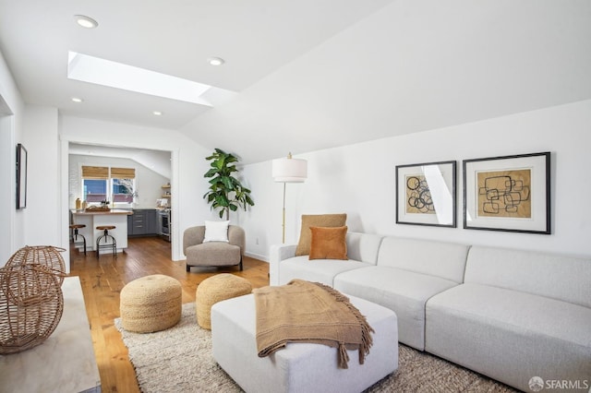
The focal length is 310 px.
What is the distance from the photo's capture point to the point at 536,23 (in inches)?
73.5

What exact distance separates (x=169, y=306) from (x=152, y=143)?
12.0 feet

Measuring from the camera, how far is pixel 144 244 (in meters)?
7.55

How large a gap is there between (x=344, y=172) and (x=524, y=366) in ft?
8.97

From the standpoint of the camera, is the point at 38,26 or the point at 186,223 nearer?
the point at 38,26

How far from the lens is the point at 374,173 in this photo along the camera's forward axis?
12.2ft

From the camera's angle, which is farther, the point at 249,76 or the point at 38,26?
the point at 249,76

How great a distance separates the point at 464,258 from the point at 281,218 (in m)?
3.01

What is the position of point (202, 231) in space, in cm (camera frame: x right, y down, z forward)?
(-149, 56, 501)

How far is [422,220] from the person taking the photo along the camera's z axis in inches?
127

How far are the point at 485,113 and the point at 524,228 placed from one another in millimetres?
1009

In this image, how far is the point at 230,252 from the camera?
466 cm

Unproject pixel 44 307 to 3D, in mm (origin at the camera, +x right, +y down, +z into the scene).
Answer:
(-942, 418, 1174)

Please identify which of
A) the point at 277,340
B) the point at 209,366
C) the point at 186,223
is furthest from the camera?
the point at 186,223

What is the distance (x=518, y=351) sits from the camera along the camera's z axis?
1.76m

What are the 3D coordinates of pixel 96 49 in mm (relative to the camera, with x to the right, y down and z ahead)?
(-1686, -1248, 2648)

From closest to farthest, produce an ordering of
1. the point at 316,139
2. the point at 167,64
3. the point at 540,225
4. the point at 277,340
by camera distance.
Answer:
the point at 277,340 < the point at 540,225 < the point at 167,64 < the point at 316,139

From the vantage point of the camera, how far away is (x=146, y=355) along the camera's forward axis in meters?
2.21

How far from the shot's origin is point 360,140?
382cm

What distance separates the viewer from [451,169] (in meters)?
3.01

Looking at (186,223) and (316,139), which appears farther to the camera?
(186,223)

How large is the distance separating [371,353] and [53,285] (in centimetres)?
157

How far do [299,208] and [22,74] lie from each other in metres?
3.57
